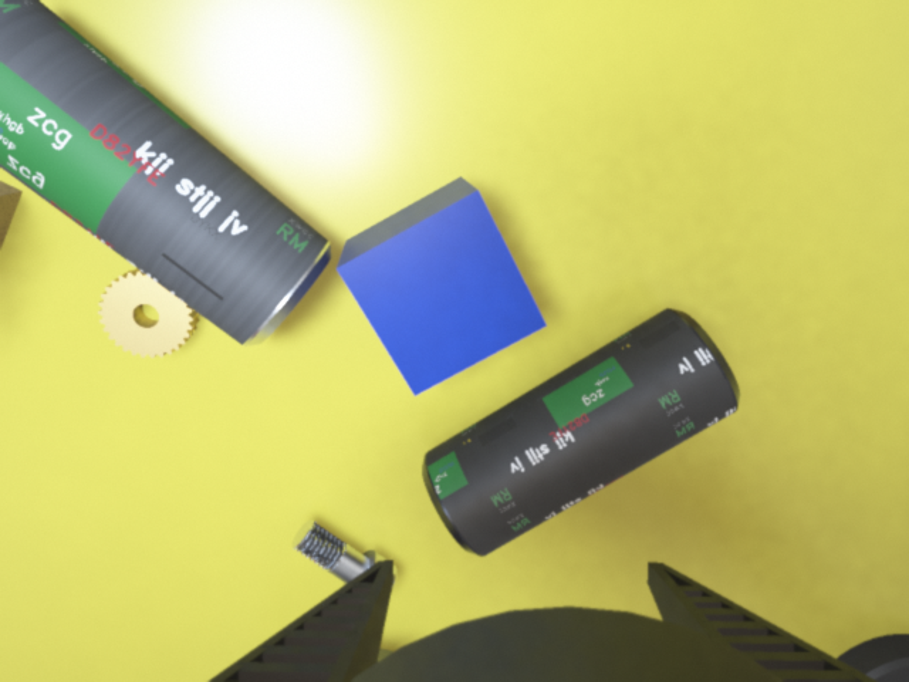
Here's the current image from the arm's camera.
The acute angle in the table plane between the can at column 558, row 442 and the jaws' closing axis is 31 deg.
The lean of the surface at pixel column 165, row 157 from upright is 49 deg.
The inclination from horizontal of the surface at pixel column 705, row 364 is 25 deg.
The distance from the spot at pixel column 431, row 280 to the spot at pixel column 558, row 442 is 8.8 centimetres.
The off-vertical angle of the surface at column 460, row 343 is 90 deg.
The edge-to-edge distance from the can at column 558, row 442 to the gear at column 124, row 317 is 11.4 centimetres.
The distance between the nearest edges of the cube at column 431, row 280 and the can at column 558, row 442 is 3.6 centimetres.
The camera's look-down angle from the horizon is 70 deg.
